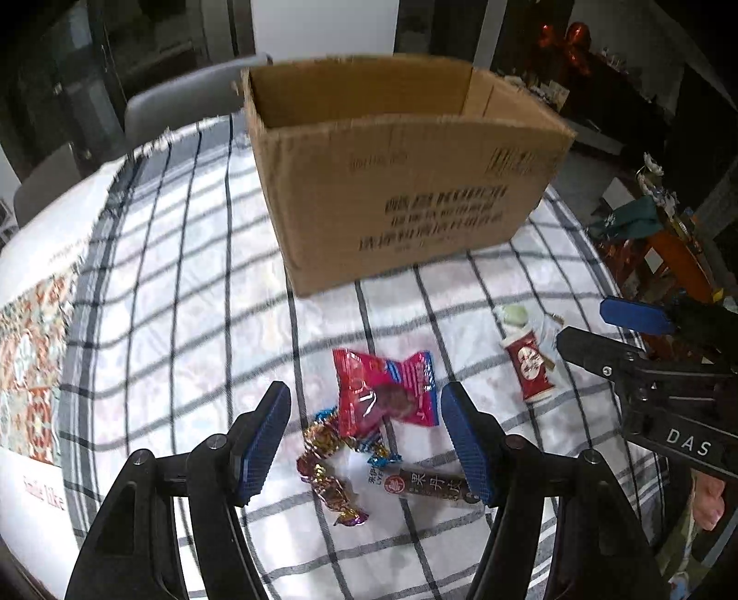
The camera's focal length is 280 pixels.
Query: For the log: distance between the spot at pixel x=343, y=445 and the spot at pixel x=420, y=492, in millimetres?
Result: 63 mm
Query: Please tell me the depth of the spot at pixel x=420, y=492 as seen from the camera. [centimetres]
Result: 16.0 cm
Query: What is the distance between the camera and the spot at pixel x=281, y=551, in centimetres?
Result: 14.5 cm
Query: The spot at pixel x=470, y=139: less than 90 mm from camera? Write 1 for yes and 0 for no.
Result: 0
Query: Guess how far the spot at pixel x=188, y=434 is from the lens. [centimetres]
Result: 17.8 cm
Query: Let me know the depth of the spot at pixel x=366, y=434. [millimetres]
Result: 173 mm
